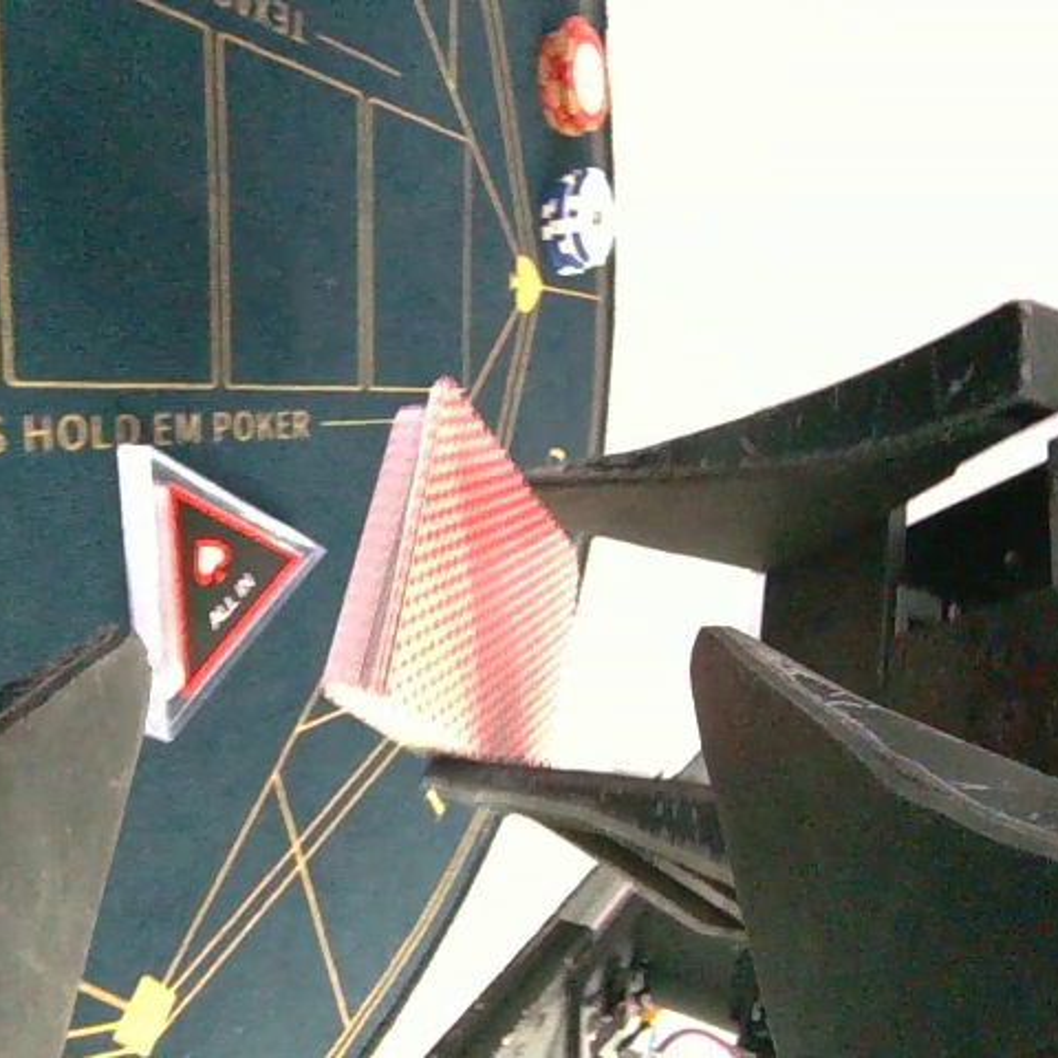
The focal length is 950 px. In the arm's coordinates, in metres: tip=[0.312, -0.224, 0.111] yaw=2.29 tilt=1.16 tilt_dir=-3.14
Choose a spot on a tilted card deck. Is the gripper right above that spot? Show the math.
Tilted card deck: pixel (466, 583)
Where the gripper would land: (24, 582)
Gap right in the image ≈ 0.036 m
Gap up in the image ≈ 0.003 m
Image right, in the arm's axes = (cos(yaw), sin(yaw)) = (cos(2.29), sin(2.29)) = (-0.659, 0.752)
Image up, in the arm's axes = (-sin(yaw), cos(yaw)) = (-0.752, -0.659)
Move = gap right × image right + gap up × image up = 0.036 × (-0.659, 0.752) + 0.003 × (-0.752, -0.659) = (-0.026, 0.025) m
New position = tip + move = (0.312, -0.224) + (-0.026, 0.025) = (0.286, -0.199) m
Distance to move = √((-0.026)² + 0.025²) = 0.036 m
Lined up (within 0.02 m)? 0.036 ≥ 0.02, so no
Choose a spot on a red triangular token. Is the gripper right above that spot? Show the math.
Red triangular token: pixel (214, 576)
Where the gripper would land: (24, 582)
Gap right in the image ≈ 0.047 m
Gap up in the image ≈ -0.004 m
Image right, in the arm's axes = (cos(yaw), sin(yaw)) = (cos(2.29), sin(2.29)) = (-0.659, 0.752)
Image up, in the arm's axes = (-sin(yaw), cos(yaw)) = (-0.752, -0.659)
Move = gap right × image right + gap up × image up = 0.047 × (-0.659, 0.752) + (-0.004) × (-0.752, -0.659) = (-0.028, 0.038) m
New position = tip + move = (0.312, -0.224) + (-0.028, 0.038) = (0.284, -0.186) m
Distance to move = √((-0.028)² + 0.038²) = 0.047 m
Lined up (within 0.02 m)? 0.047 ≥ 0.02, so no
